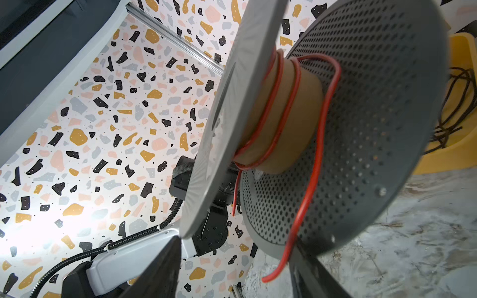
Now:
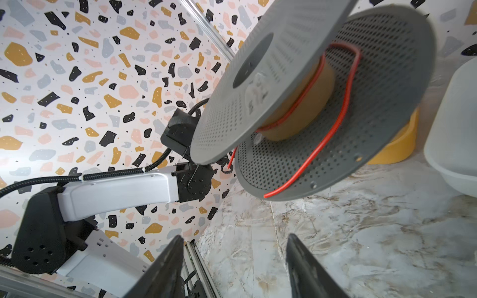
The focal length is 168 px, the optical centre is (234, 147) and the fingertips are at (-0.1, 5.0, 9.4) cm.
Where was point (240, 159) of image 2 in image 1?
[245, 200]
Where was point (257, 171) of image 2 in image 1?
[263, 217]
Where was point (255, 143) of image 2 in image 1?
[256, 179]
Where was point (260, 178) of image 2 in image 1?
[268, 225]
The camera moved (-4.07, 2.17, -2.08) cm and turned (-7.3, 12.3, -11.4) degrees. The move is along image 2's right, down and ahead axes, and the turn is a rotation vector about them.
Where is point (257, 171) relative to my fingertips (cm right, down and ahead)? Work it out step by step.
Same point in image 1: (263, 217)
Lens distortion: small
Without the rotation = (263, 217) rotated by (7.3, -12.3, 11.4) degrees = (215, 193)
Disparity in x = 215 - 257 = -42 px
Pixels from centre = 215 - 234 = -19 px
Depth = (focal length * move right - pixels from centre * move ahead) / disparity = (168 * (-4.07) - (-19) * (-2.08)) / (-42) = (-683.76 - 39.52) / (-42) = -723.28 / (-42) = 17.2 cm
Right of the camera = (x - centre x) * depth / focal length = (257 - 234) * 17.2 / 168 = 2.4 cm
Down from the camera = (y - centre y) * depth / focal length = (171 - 147) * 17.2 / 168 = 2.5 cm
From the fingertips = (right, down, depth) - fingertips = (2.4, 2.5, 17.2) - (-0.1, 5.0, 9.4) = (2.5, -2.5, 7.8) cm
Between the fingers? no
